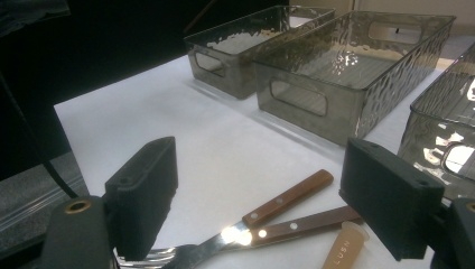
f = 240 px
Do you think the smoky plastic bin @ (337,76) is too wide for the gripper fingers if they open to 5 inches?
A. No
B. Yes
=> B
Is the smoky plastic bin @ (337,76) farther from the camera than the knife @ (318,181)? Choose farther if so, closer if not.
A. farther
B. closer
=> A
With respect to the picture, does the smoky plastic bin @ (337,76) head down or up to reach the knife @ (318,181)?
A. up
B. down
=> B
